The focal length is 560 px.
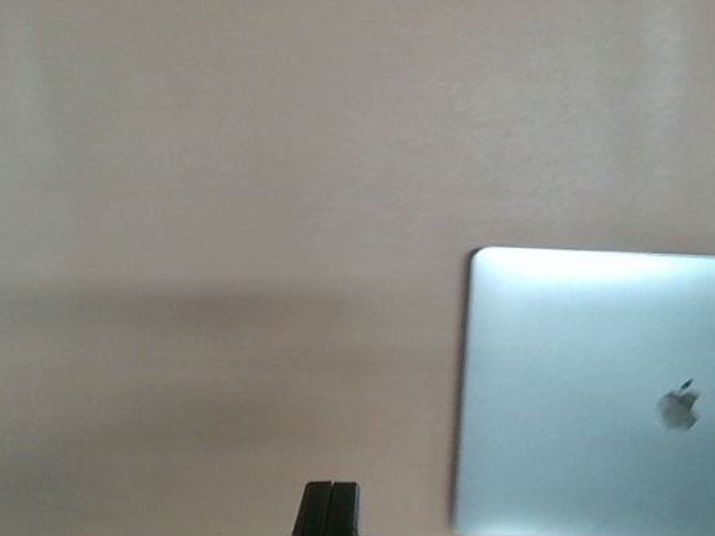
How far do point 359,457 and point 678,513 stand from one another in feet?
0.784

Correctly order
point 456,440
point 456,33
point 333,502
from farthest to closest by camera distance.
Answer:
point 456,440
point 456,33
point 333,502

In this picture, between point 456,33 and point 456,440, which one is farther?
point 456,440

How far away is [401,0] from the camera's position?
0.363m

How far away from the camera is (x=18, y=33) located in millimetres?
363

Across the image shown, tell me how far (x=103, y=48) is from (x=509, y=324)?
320 mm

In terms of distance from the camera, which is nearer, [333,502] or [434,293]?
[333,502]

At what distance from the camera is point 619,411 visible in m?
0.385

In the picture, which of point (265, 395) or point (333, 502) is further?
point (265, 395)

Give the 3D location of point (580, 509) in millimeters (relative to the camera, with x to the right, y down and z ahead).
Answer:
(162, 176, 392)

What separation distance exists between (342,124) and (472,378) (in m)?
0.192

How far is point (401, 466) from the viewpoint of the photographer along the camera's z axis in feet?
1.290

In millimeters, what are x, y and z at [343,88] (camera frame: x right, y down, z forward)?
(-9, -115, 368)

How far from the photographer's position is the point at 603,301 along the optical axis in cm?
37.8

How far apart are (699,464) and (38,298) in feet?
1.578

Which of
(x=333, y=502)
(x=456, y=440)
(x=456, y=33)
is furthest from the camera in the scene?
(x=456, y=440)

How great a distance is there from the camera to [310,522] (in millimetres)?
131

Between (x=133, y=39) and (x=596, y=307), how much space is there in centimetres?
35.1

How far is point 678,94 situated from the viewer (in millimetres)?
369

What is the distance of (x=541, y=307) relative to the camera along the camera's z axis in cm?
37.8

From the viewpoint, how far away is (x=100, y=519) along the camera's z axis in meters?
0.395

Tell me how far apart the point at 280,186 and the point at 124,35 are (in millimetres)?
135

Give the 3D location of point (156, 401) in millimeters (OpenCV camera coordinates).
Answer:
(-141, 93, 387)
